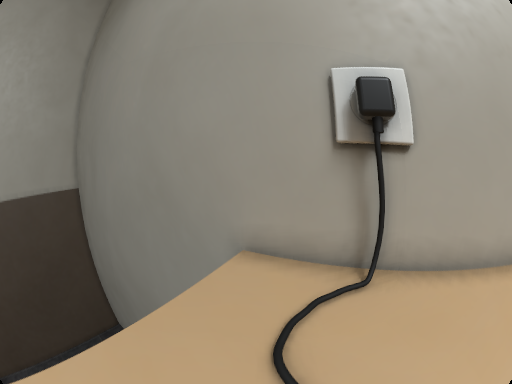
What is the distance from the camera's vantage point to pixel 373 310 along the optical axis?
116 millimetres

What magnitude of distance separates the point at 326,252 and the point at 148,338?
19.6cm

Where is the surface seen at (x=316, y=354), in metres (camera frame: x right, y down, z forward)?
(0.038, 0.103, 0.086)

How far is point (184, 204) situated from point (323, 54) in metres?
0.293

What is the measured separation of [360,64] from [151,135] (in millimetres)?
360

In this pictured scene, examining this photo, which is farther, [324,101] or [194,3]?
[194,3]

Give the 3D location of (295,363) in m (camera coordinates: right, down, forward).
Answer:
(0.024, 0.104, 0.081)

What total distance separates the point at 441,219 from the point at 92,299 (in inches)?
58.62

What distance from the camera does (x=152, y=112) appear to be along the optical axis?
1.035 feet

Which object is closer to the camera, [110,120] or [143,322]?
[143,322]

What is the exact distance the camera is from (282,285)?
0.170 meters

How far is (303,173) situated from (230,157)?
98mm

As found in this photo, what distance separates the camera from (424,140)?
0.452 feet

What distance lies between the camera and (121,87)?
1.254 feet

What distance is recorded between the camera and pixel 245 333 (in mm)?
110

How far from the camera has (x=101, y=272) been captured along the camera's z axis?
28.81 inches

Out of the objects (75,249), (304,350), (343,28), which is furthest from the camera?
(75,249)

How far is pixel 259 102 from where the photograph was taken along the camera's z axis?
0.216m

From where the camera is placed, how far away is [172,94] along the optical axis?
284 millimetres

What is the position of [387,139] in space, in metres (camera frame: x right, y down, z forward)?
(0.128, -0.051, 0.151)

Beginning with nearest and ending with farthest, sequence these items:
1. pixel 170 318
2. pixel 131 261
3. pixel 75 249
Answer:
pixel 170 318 < pixel 131 261 < pixel 75 249

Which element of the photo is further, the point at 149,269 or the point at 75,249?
the point at 75,249

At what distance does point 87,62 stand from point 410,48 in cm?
141.2
